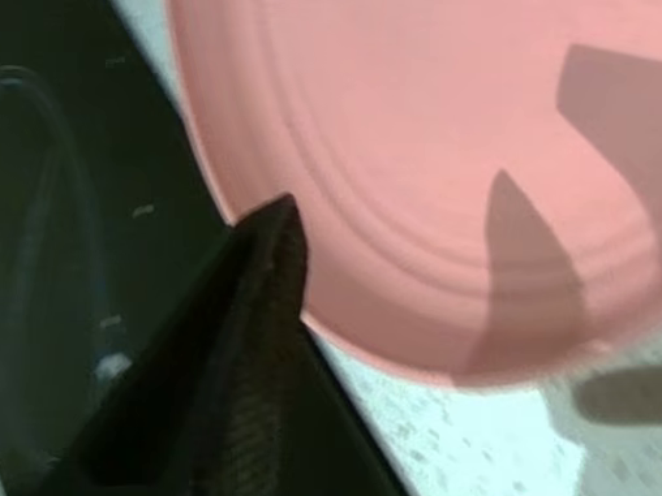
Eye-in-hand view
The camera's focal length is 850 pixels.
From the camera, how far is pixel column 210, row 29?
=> 23.4 cm
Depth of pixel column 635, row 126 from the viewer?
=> 14.8 cm
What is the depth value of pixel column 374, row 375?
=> 22.6 cm
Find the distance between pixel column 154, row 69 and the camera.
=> 29.7 cm
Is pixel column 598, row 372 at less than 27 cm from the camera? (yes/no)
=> yes
